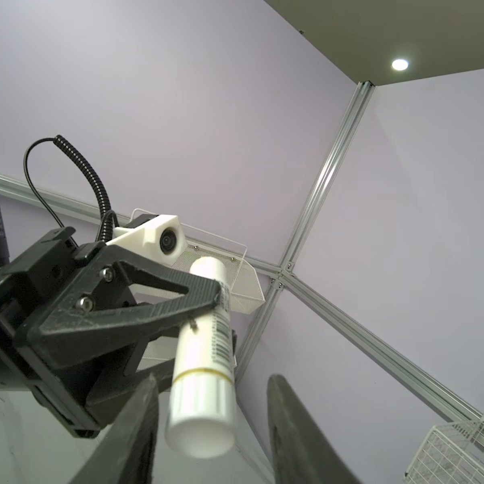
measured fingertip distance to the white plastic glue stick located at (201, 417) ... 0.009 meters
